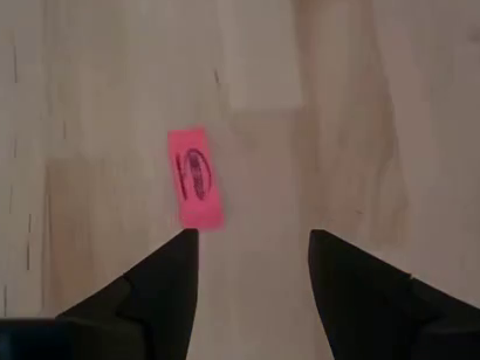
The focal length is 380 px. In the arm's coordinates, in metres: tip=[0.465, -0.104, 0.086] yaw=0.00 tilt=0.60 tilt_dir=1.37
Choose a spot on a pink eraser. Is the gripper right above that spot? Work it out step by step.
Pink eraser: pixel (201, 212)
Spot straight below the gripper: (224, 261)
Error right in the image ≈ -0.012 m
Error up in the image ≈ 0.024 m
Image right, in the arm's axes = (cos(yaw), sin(yaw)) = (cos(0.00), sin(0.00)) = (1.000, 0.000)
Image up, in the arm's axes = (-sin(yaw), cos(yaw)) = (0.000, 1.000)
Move = error right · image right + error up · image up = -0.012 · (1.000, 0.000) + 0.024 · (0.000, 1.000) = (-0.012, 0.024) m
New position = tip + move = (0.465, -0.104) + (-0.012, 0.024) = (0.453, -0.080) m
Distance to move = √((-0.012)² + 0.024²) = 0.027 m
Lined up (within 0.02 m)? 0.027 ≥ 0.02, so no
